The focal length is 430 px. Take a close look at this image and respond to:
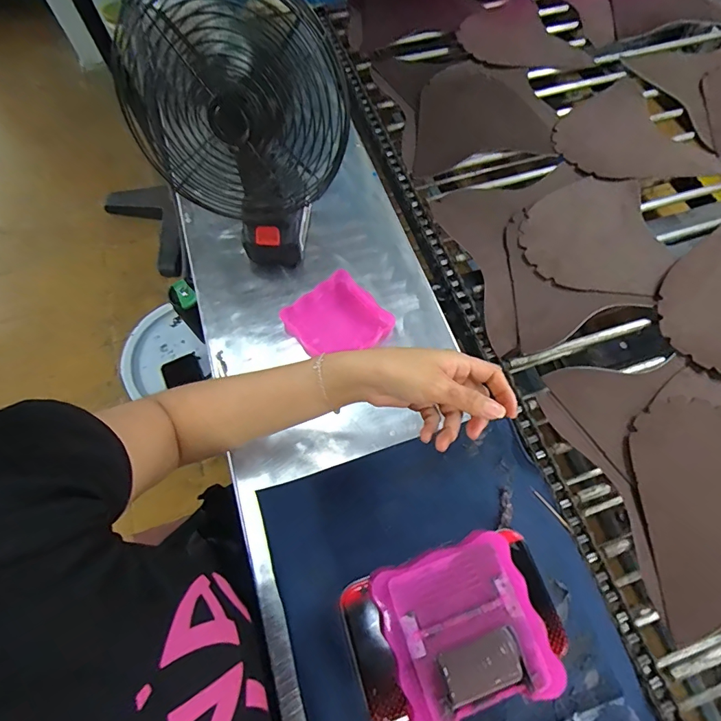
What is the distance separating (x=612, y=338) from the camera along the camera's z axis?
0.56 meters

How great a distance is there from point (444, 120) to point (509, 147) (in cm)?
11.5

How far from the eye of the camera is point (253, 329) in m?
0.55

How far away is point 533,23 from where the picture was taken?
842 millimetres

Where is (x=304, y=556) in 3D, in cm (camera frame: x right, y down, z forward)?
(-5.7, 20.0, 44.4)

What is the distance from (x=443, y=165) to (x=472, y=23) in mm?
377

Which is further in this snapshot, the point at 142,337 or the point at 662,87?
the point at 142,337

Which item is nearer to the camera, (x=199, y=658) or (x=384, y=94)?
(x=199, y=658)

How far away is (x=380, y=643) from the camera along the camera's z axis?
1.088ft

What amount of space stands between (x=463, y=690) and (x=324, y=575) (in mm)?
182

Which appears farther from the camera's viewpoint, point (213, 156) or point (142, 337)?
point (142, 337)

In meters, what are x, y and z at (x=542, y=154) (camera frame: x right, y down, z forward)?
(0.296, -0.336, 0.707)

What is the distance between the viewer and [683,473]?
509 millimetres

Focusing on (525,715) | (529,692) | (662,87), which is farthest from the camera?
(662,87)

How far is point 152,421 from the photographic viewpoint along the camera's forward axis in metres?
0.37

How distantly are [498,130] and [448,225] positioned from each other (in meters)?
0.22

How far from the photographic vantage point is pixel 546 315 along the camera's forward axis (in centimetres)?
57.0

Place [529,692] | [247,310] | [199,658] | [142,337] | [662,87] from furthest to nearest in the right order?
[142,337]
[662,87]
[247,310]
[529,692]
[199,658]

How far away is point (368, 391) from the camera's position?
0.37 m

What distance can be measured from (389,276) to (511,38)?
604 mm

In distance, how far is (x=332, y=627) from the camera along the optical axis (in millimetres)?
419

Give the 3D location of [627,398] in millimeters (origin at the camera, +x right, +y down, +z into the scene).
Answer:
(322, 46, 524)

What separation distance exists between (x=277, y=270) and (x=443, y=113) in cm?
41.1
